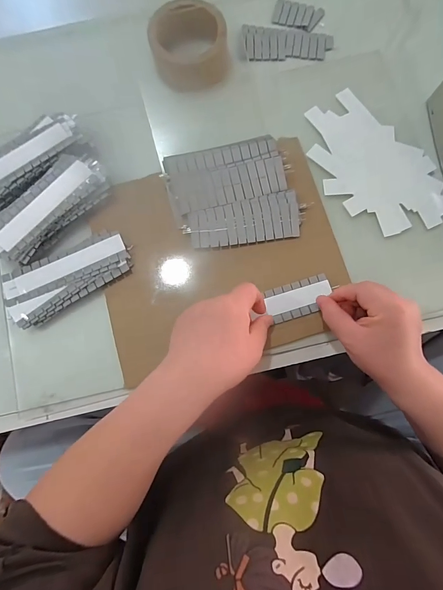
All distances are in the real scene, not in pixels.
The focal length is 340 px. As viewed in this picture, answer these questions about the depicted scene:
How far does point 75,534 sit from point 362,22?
0.737 meters

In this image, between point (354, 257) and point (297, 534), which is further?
point (354, 257)

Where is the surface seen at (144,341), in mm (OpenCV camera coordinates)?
(-84, 51, 376)

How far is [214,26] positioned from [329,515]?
0.526 m

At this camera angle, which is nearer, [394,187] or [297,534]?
[297,534]

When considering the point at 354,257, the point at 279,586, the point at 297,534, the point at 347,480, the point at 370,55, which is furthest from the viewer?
the point at 370,55

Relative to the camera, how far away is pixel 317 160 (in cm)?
41.5

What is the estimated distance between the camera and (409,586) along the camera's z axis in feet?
0.661

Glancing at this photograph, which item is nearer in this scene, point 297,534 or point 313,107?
point 297,534

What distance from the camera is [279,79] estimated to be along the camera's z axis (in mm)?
441

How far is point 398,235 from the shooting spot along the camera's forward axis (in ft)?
1.300

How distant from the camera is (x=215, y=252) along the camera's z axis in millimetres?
389

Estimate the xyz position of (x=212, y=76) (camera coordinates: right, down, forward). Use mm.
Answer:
(-12, -279, 431)

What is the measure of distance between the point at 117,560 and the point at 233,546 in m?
0.095

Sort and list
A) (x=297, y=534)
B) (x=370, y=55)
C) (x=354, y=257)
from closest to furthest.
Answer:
1. (x=297, y=534)
2. (x=354, y=257)
3. (x=370, y=55)

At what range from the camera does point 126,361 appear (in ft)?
1.229

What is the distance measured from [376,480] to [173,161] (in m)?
0.371

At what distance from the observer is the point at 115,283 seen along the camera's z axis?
392mm

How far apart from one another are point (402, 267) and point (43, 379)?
42.6 centimetres

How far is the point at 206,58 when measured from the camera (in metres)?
0.419

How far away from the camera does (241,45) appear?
0.452 meters

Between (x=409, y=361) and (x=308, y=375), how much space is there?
1.379 feet

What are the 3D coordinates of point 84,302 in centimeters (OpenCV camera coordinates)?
(-15.5, 0.9, 38.9)
